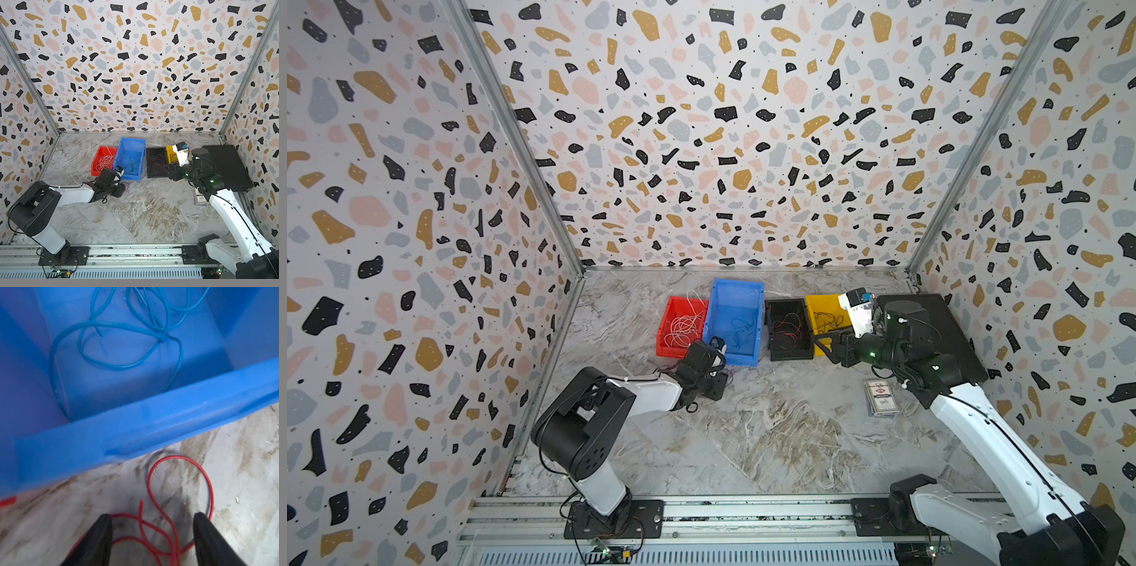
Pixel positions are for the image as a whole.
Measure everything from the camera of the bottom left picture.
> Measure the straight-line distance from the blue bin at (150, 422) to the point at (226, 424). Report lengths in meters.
0.08 m
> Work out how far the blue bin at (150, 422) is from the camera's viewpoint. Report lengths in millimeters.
53 mm
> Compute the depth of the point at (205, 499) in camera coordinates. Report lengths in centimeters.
10 cm
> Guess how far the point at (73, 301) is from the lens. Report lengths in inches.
5 in
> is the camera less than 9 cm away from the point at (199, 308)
no
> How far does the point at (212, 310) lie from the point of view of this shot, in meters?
0.12 m
